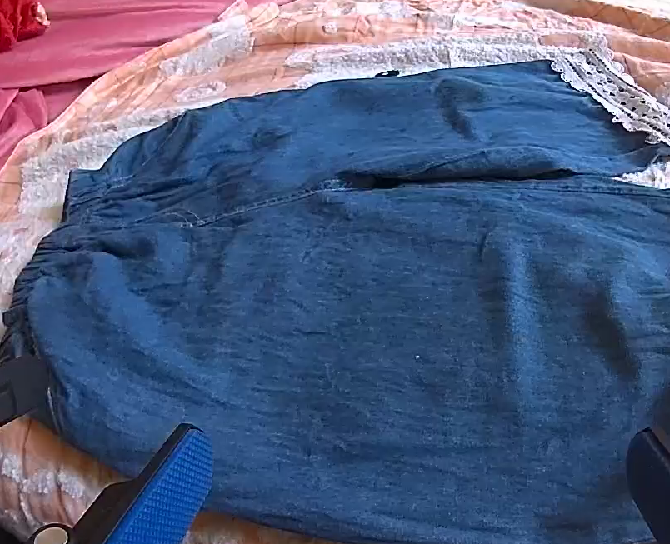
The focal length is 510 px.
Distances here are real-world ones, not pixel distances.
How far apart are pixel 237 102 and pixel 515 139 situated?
0.24 m

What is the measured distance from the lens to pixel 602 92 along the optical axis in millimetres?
396

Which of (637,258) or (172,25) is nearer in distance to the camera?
(637,258)

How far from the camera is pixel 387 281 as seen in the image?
25.5 centimetres

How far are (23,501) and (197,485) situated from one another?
22.0 centimetres

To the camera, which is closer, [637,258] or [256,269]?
[637,258]

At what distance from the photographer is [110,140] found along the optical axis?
0.47 metres

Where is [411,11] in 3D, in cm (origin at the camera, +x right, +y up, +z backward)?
(10.4, 40.5, -71.3)

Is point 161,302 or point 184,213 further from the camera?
point 184,213

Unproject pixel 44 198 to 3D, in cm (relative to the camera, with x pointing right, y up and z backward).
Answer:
(-29.7, 7.5, -45.5)

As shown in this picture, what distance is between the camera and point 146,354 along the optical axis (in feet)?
0.79

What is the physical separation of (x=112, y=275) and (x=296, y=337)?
12.4cm

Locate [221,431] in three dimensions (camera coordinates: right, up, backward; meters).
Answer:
(-0.052, -0.069, -0.216)

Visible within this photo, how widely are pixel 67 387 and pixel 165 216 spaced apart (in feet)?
0.48

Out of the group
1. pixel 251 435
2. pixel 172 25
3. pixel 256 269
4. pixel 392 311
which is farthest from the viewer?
pixel 172 25

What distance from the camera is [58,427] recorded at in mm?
225

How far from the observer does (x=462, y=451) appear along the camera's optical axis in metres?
0.19

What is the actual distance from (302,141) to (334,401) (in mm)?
209

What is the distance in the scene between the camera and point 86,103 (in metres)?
0.65

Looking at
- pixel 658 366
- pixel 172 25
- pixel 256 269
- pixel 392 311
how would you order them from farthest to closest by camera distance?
pixel 172 25, pixel 256 269, pixel 392 311, pixel 658 366

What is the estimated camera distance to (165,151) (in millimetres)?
399

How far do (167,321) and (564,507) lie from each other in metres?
0.21

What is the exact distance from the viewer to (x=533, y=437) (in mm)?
185
